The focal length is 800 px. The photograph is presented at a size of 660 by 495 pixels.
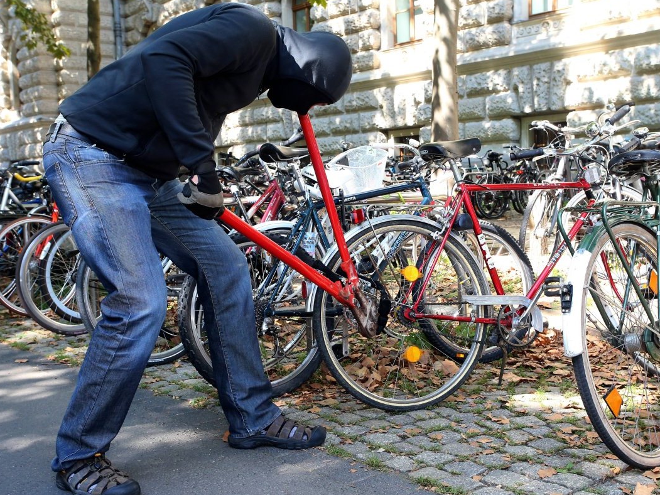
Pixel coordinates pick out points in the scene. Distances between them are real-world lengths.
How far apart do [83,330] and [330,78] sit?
3500mm

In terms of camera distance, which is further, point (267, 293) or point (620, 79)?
point (620, 79)

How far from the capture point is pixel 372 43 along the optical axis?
15833 millimetres

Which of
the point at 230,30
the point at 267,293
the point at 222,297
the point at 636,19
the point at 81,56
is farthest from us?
the point at 81,56

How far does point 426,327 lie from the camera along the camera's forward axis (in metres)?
4.08

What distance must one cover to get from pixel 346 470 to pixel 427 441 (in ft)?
1.54

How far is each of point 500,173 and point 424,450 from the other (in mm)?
9441

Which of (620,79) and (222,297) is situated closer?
(222,297)

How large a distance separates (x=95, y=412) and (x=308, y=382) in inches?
61.9

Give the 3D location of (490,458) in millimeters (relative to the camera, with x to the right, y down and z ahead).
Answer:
(658, 863, 3281)

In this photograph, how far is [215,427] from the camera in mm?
3802

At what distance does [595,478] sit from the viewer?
9.93 feet

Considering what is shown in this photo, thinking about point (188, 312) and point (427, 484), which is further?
point (188, 312)

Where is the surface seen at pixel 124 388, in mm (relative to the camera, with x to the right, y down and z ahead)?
(-769, 528, 3008)

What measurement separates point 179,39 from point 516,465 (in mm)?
2082

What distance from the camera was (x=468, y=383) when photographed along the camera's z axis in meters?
4.34

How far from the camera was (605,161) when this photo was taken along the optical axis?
5901 millimetres

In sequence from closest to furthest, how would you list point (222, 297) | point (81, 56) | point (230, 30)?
point (230, 30)
point (222, 297)
point (81, 56)

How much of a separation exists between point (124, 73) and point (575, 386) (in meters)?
2.80

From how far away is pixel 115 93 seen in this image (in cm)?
299

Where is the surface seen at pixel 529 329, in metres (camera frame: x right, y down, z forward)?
(1.05, 0.43, 4.20)

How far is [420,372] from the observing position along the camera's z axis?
424cm

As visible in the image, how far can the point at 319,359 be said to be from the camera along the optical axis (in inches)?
163
